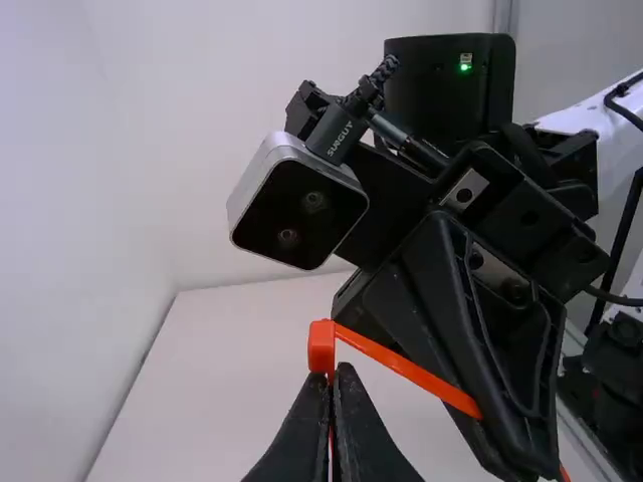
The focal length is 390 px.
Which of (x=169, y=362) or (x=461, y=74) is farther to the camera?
(x=169, y=362)

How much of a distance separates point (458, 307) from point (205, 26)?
32.35 inches

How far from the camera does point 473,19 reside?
78.6 centimetres

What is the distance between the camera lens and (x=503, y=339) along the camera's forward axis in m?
0.147

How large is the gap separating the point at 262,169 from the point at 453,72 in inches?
4.92

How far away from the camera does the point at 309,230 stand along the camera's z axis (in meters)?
0.152

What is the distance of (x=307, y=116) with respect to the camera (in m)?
0.151

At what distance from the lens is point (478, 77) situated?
0.208 m

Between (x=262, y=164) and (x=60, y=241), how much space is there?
0.581 m

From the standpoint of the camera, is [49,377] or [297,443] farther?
[49,377]

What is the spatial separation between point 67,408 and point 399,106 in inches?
23.78

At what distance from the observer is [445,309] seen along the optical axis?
122 mm

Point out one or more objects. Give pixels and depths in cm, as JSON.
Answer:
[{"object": "green indicator light", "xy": [463, 67], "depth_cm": 20.2}]

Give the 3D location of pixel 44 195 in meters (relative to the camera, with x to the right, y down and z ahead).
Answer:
(-0.411, -0.071, 0.559)

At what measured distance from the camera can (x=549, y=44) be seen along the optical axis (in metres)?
0.782

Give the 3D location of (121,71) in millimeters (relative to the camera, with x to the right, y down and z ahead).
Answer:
(-415, -344, 771)

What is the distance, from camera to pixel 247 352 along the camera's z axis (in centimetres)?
75.2

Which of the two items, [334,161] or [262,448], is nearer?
[334,161]
